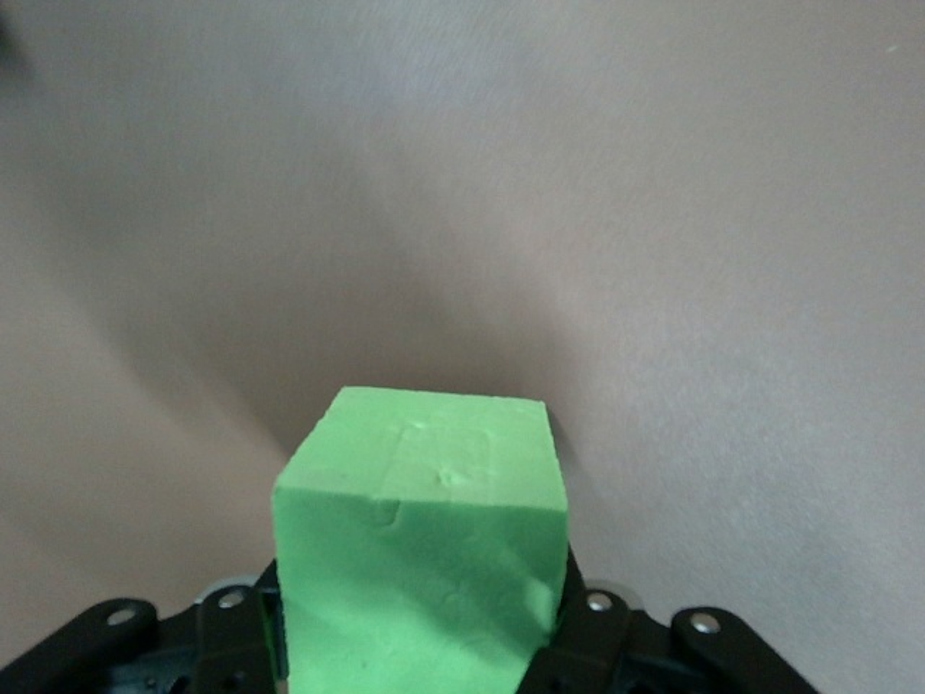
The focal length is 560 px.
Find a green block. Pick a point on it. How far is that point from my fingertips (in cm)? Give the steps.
Where the fingertips would meet: at (431, 564), depth ≈ 16.4 cm
Green block: at (422, 519), depth ≈ 11.0 cm
Ahead = object depth - fingertip depth = 11.0 - 16.4 = -5.4 cm
Right of the fingertips ≈ 0.2 cm
Down from the fingertips ≈ -3.0 cm
Distance = √(ahead² + right² + down²) = √((-5.4)² + 0.2² + (-3.0)²) = 6.2 cm
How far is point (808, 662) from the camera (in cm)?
18.7
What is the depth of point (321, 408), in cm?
18.5
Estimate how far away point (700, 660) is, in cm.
9.6
